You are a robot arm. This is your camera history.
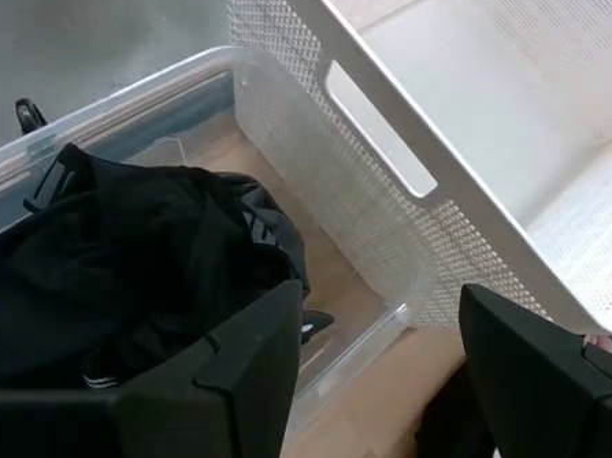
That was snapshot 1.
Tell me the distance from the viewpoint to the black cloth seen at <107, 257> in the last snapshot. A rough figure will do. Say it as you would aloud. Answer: Eight inches
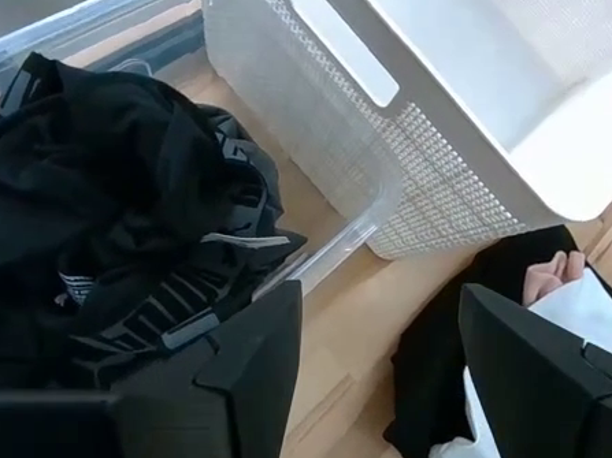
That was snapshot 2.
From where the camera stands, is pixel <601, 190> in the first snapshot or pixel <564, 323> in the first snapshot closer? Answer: Pixel <564, 323> in the first snapshot
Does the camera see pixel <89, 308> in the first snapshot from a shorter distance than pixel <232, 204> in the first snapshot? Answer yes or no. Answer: Yes
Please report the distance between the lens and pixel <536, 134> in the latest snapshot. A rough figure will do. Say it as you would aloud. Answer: Eighteen inches
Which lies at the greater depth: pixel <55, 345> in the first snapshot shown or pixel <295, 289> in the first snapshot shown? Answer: Pixel <55, 345> in the first snapshot shown
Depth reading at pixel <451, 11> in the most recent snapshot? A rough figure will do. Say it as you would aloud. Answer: Nineteen inches
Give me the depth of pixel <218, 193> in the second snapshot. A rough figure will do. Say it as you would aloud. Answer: Ten inches
